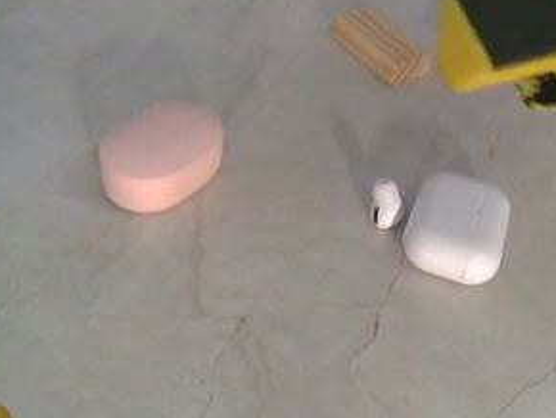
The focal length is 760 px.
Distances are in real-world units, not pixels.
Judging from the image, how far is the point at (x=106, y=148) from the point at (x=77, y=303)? ~0.068 m
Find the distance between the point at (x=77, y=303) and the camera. ~0.307 m
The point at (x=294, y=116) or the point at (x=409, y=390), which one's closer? The point at (x=409, y=390)
